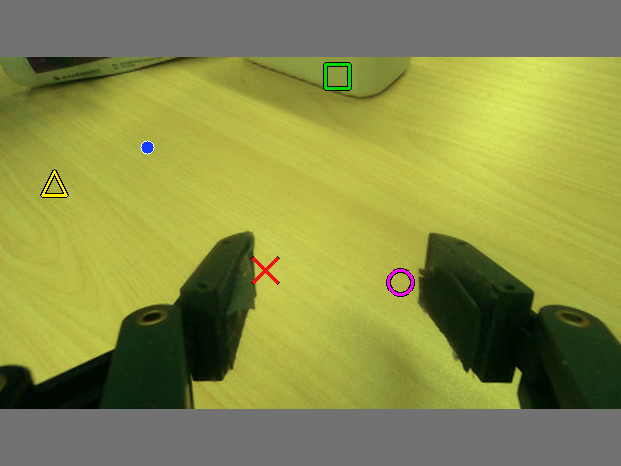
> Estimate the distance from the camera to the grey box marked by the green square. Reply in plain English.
Close to 22.6cm.
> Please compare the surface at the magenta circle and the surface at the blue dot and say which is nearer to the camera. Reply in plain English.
The surface at the magenta circle is nearer the lens.
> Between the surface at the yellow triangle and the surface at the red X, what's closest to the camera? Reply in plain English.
That's the surface at the red X.
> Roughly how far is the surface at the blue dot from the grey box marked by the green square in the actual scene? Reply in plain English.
Around 14.5cm, point to point.
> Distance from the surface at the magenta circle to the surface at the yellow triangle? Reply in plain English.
It comes to 23.1cm.
